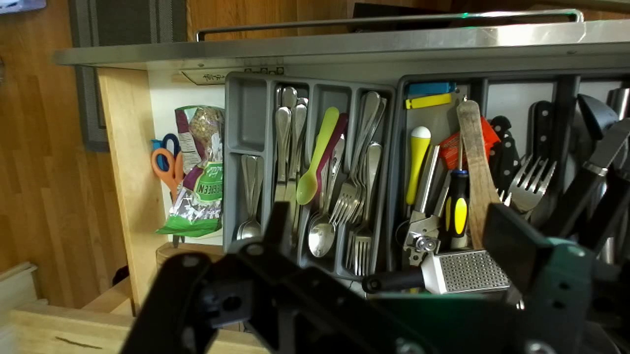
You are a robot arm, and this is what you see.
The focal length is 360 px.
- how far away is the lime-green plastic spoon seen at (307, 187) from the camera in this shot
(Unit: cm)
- About 56.8 centimeters.
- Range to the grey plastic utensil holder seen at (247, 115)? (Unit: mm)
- About 584 millimeters.
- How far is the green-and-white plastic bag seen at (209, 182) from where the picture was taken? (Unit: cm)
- About 54.8 centimeters.
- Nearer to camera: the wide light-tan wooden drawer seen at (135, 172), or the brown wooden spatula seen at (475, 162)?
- The brown wooden spatula.
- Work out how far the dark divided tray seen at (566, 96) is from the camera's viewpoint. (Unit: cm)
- About 46.2 centimeters.
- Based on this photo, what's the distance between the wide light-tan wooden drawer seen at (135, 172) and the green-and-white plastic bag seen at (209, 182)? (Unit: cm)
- About 15.3 centimeters.
